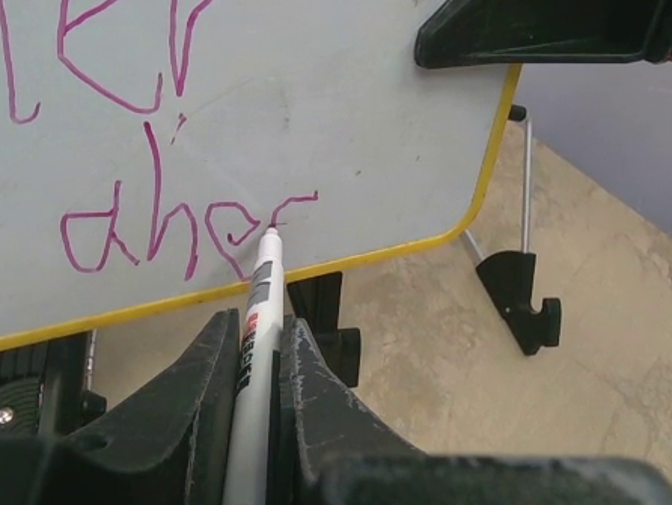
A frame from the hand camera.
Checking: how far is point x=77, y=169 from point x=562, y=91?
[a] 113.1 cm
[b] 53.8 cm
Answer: b
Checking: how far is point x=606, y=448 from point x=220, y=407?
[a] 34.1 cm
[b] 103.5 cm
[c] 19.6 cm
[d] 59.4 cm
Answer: a
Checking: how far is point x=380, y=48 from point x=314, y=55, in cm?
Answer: 2.4 cm
